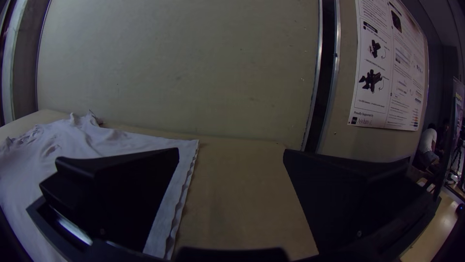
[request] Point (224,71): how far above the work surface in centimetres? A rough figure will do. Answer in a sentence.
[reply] It's 22 cm up.
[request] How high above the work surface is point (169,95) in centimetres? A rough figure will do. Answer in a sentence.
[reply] It's 12 cm up.
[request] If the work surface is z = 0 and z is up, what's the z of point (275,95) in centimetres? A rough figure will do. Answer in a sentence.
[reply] It's 16 cm up.
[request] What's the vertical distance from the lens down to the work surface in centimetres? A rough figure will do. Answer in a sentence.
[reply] It's 21 cm up.
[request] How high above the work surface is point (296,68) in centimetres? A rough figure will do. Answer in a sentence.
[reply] Its height is 27 cm.
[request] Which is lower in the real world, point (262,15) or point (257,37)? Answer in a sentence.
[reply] It's point (257,37).
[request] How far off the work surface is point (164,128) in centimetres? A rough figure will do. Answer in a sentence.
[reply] It's 0 cm up.
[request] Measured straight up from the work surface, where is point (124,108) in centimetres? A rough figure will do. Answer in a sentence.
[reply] Its height is 6 cm.
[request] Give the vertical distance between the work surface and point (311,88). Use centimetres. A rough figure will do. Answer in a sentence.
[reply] It's 21 cm up.
